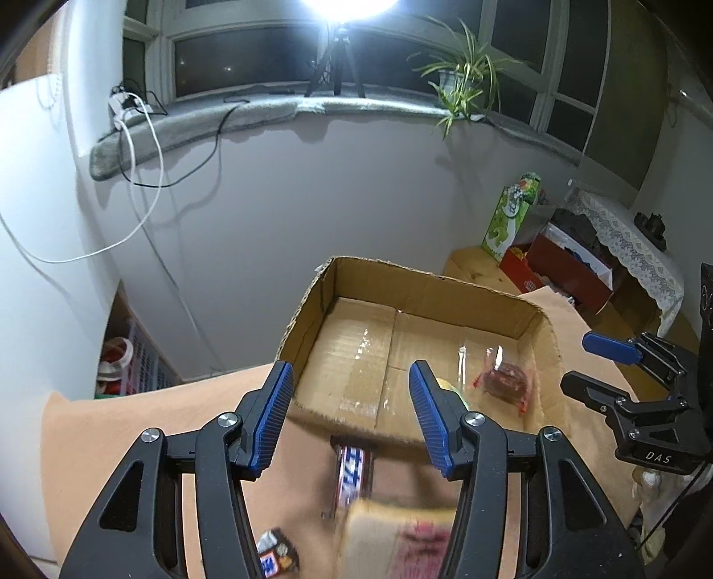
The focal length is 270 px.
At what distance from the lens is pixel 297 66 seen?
0.874 m

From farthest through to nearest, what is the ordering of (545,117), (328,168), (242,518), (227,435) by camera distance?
(545,117), (328,168), (227,435), (242,518)

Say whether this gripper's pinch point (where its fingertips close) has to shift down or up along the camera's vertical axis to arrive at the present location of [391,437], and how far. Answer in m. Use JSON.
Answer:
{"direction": "down", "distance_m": 0.059}

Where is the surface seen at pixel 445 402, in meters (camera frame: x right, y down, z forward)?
(0.032, 0.037, 0.086)

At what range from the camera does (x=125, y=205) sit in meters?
0.388

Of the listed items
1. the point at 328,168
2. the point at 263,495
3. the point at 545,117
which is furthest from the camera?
the point at 545,117

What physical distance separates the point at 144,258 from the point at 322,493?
0.593 m

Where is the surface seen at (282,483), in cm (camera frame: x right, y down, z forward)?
(-5.7, 15.4, 18.1)

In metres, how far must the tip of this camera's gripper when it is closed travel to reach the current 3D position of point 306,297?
0.122

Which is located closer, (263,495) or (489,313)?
(263,495)

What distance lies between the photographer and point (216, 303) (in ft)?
2.150

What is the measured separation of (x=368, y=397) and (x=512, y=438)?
183 mm

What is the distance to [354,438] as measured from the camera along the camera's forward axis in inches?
7.93

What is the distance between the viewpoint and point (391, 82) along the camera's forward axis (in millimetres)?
1023

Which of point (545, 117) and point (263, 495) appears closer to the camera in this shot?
point (263, 495)

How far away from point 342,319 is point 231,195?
14.63 inches

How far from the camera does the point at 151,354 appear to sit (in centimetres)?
63.6

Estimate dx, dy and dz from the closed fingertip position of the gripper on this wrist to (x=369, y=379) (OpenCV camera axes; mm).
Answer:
(17, 45, 123)

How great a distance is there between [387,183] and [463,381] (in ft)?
1.595

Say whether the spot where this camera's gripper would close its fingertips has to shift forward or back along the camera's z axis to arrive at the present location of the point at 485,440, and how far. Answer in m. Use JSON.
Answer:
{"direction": "back", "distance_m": 0.066}

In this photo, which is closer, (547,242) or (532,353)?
(532,353)

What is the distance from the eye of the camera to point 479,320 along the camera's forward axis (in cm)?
29.9

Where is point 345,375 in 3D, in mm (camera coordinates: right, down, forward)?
(-7, 76, 255)

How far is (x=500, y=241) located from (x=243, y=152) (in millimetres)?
799

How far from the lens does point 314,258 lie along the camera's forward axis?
673 millimetres

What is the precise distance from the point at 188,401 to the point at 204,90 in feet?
4.069

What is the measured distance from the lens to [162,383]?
667 mm
